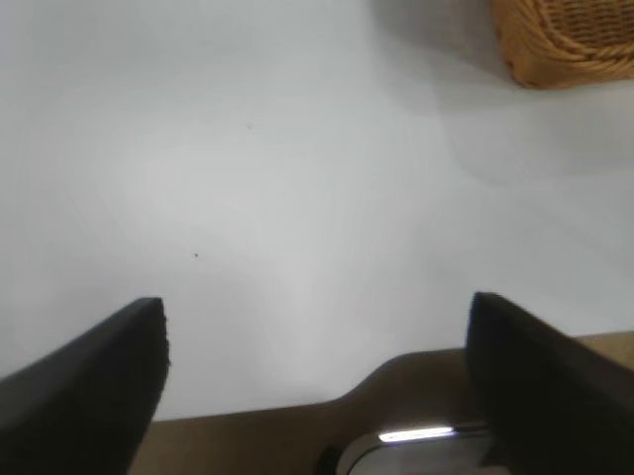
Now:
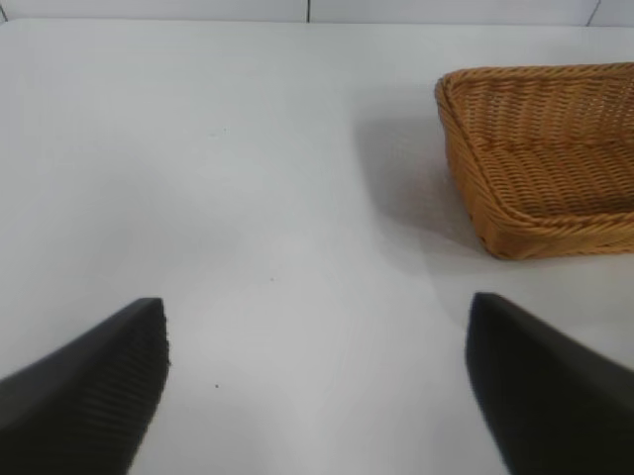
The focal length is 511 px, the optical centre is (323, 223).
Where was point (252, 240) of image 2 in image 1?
[222, 72]
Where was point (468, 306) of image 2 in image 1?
[483, 150]
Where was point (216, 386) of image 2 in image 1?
[196, 255]
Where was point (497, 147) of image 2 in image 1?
out of view
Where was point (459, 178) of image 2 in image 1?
out of view
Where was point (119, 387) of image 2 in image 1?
on the gripper
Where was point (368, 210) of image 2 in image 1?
[367, 24]
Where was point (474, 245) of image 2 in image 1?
[497, 70]
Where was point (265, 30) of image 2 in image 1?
out of view
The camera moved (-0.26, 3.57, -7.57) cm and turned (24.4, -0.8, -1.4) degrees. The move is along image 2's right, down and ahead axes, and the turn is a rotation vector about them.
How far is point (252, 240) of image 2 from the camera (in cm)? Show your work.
In image 1: (222, 72)
Lens distortion: small
Without the rotation = (222, 72) rotated by (-24.4, 0.8, 1.4) degrees = (234, 292)
Disparity in y = 292 - 240 = 52 px
Pixels from centre = 292 - 223 = 69 px
Depth = (focal length × move down - pixels from centre × move ahead) / disparity = (511 × 3.57 - 69 × (-7.57)) / 52 = (1824.27 - (-522.33)) / 52 = 2346.6 / 52 = 45.1 cm
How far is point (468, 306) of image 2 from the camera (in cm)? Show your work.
In image 1: (483, 150)
Lens distortion: small
Without the rotation = (483, 150) rotated by (-24.4, 0.8, 1.4) degrees = (495, 377)
Disparity in y = 377 - 306 = 71 px
Pixels from centre = 377 - 223 = 154 px
Depth = (focal length × move down - pixels from centre × move ahead) / disparity = (511 × 3.57 - 154 × (-7.57)) / 71 = (1824.27 - (-1165.78)) / 71 = 2990.05 / 71 = 42.1 cm
